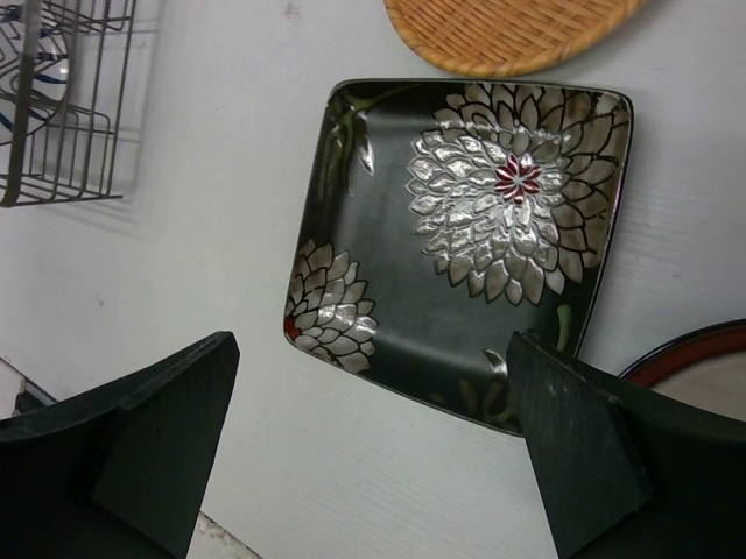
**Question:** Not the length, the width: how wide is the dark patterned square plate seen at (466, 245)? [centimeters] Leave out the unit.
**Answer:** 19.0

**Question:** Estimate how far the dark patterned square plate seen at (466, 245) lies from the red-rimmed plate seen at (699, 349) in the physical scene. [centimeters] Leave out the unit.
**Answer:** 13.2

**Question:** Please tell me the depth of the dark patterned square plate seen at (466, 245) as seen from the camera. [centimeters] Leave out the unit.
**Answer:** 28.7

